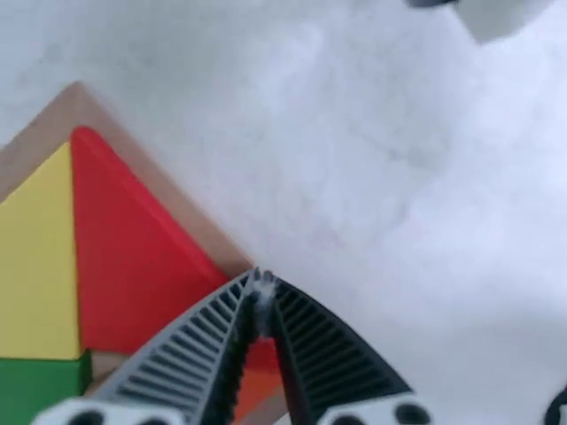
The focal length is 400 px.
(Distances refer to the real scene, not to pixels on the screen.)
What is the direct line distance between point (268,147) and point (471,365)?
108 mm
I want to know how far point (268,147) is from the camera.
130 mm
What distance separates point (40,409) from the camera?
131 mm
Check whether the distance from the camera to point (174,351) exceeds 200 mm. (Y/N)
N
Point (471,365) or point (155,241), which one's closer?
point (155,241)
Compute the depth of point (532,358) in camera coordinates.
148 mm
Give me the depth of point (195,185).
131 mm
